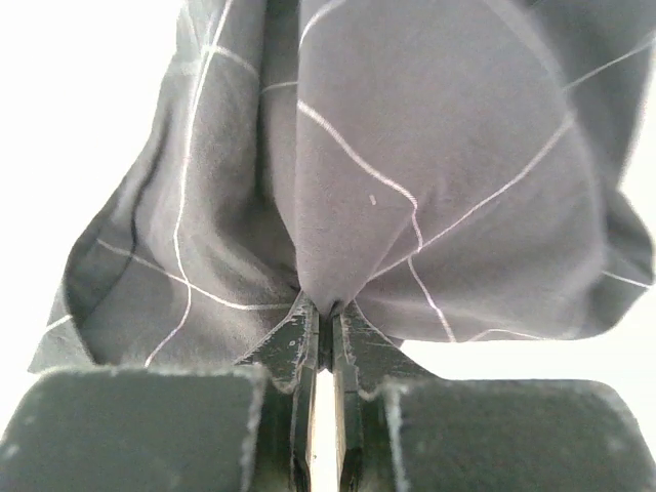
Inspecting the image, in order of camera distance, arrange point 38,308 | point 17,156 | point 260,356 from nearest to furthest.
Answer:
point 260,356, point 17,156, point 38,308

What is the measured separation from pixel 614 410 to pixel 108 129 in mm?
241

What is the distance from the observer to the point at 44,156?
0.706ft

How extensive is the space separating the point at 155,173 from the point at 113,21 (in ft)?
0.264

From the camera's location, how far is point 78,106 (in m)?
0.206

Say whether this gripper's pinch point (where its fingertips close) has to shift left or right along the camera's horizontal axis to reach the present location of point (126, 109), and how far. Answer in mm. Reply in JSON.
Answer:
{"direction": "left", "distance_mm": 106}

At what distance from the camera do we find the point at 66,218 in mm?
229

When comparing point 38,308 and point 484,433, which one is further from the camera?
point 38,308

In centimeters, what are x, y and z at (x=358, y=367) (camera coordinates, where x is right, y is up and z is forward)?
(0.5, -2.4, 7.8)

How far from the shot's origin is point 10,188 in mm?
220

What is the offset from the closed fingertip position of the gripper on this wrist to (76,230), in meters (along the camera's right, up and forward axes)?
(-0.147, 0.026, 0.082)

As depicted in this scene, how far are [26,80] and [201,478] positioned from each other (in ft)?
0.801

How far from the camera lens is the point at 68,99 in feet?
0.673

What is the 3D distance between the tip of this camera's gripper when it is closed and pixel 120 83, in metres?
0.156

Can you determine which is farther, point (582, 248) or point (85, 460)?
point (582, 248)

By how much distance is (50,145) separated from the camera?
0.213m

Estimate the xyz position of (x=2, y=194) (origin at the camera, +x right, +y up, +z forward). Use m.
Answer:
(-0.184, 0.029, 0.221)

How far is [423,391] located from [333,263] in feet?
0.278

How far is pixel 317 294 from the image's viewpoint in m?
0.119

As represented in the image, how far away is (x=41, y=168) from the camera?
0.713 feet

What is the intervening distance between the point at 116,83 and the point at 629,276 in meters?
0.285

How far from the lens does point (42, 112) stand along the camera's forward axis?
20.6cm

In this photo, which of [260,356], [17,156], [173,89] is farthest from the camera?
[17,156]

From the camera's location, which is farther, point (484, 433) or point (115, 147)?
point (115, 147)

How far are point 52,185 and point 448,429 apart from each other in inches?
10.07

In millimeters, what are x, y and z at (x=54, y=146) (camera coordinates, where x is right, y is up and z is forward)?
(-149, 54, 213)

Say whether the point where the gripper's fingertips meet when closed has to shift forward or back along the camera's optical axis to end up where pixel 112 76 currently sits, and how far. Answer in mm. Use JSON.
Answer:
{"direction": "forward", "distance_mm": 53}
